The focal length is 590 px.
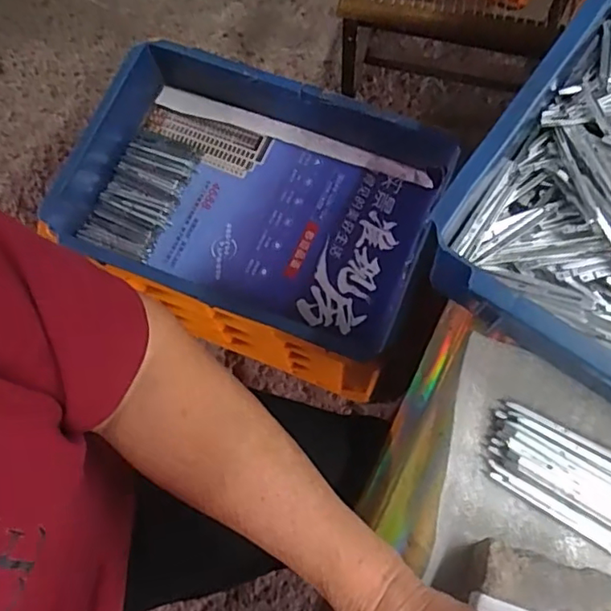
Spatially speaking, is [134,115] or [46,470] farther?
[134,115]

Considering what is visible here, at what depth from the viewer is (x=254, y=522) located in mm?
310

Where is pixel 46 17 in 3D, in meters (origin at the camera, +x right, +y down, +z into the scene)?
(-0.478, -0.532, 1.082)

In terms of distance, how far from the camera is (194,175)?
0.727 meters

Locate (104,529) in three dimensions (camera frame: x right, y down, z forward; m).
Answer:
(-0.119, 0.132, 0.346)

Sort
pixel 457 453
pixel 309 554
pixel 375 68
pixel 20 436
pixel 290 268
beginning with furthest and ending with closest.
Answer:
pixel 375 68
pixel 290 268
pixel 457 453
pixel 309 554
pixel 20 436

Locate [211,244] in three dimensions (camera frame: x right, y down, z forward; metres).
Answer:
(-0.114, -0.073, 0.710)

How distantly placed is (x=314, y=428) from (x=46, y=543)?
0.267m

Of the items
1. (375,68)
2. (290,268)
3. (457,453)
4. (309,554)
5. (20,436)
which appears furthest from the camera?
(375,68)

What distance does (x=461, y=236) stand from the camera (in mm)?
386

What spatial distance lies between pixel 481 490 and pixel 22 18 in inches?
45.42

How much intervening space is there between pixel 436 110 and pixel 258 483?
897mm

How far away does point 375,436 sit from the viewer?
49.0cm

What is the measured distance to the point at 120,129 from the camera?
0.723 meters

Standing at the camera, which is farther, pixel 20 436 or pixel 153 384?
pixel 153 384

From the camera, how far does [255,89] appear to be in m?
0.705

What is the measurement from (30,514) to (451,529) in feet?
0.786

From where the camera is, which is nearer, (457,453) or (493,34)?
(457,453)

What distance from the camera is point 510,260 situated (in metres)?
0.397

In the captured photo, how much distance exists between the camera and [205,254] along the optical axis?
71.0 cm

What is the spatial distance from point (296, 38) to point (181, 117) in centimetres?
47.6

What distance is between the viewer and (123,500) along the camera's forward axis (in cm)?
38.4

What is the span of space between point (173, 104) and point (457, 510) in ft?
1.986
